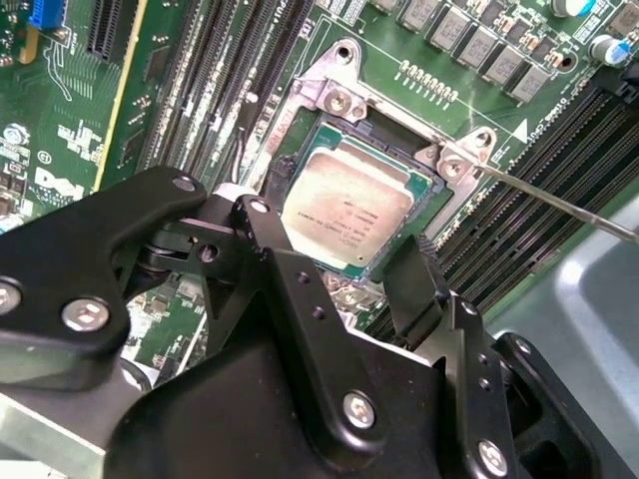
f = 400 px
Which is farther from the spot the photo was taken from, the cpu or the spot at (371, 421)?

the cpu

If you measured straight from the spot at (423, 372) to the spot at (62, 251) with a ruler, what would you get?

8 cm

